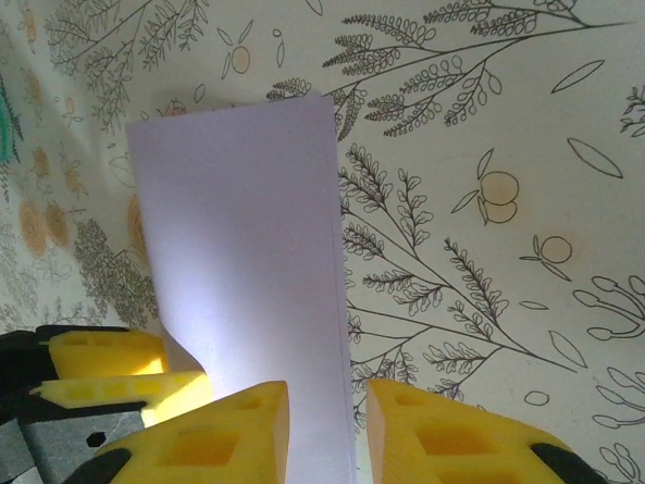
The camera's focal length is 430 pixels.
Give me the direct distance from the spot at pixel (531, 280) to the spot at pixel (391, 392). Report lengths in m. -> 0.052 metres
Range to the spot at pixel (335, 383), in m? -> 0.156 metres
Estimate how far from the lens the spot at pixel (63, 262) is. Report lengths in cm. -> 27.4 centimetres
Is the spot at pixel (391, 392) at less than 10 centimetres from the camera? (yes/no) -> yes
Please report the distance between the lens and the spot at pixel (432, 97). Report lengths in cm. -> 11.4 centimetres
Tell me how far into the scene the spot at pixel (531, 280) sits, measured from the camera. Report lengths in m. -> 0.109 metres
